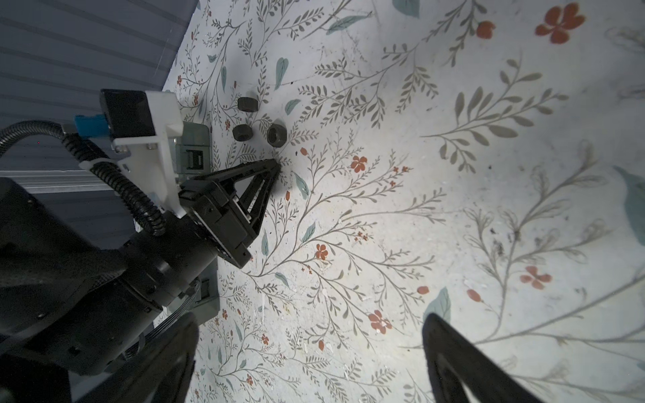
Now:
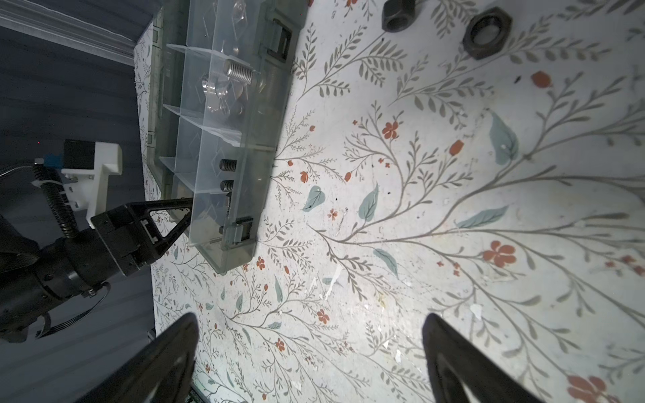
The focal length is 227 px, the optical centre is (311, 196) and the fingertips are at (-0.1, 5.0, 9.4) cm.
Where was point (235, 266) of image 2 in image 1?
[209, 322]
